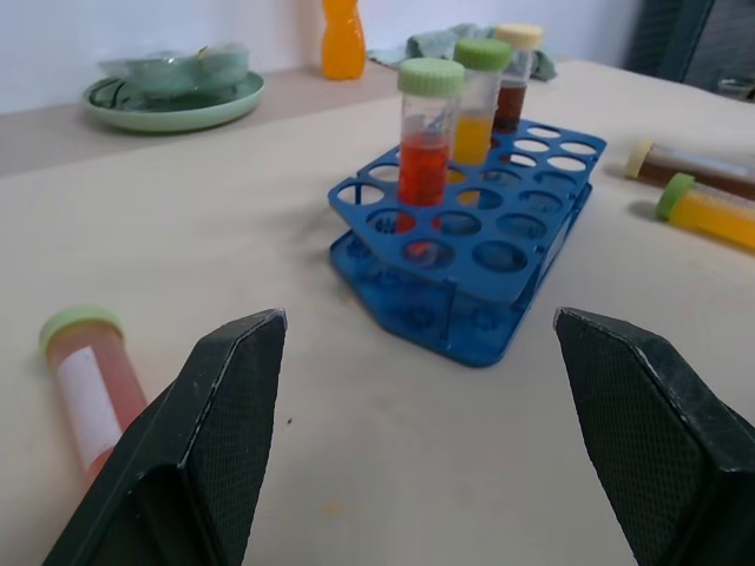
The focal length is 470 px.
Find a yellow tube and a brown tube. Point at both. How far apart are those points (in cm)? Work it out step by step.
Yellow tube: at (690, 205), depth ≈ 33.2 cm
Brown tube: at (654, 164), depth ≈ 38.8 cm
Offset across the image ≈ 4.5 cm
Depth offset = 38.8 - 33.2 = 5.6 cm
Straight-line distance = √(offset across the image² + depth offset²) = √(4.5² + 5.6²) = 7.2 cm
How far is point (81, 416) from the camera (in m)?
0.180
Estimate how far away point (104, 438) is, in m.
0.169
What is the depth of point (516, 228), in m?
0.258
